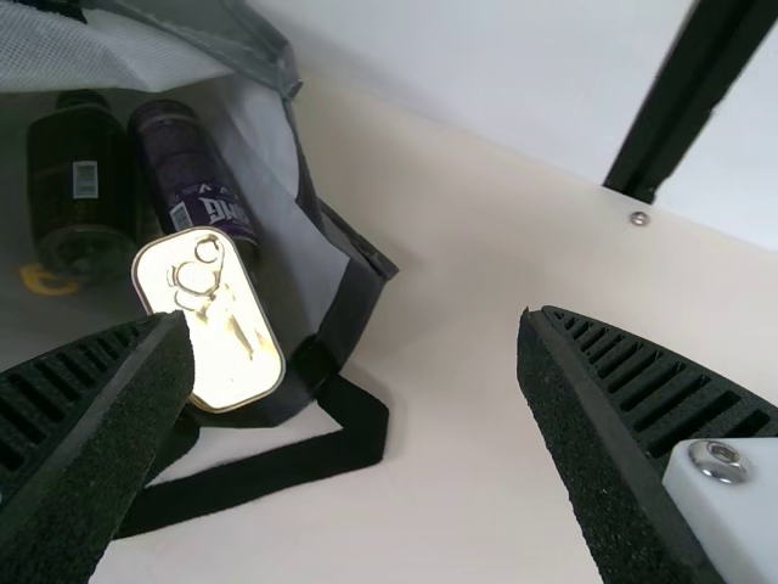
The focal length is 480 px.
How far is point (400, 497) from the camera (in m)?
0.27
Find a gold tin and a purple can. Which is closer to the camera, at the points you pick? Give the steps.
Gold tin: at (190, 270), depth ≈ 25.8 cm
Purple can: at (185, 169), depth ≈ 33.0 cm
Compare the depths: 25.8 < 33.0
Answer: gold tin
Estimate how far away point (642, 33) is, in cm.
28.4
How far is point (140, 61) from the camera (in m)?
0.17
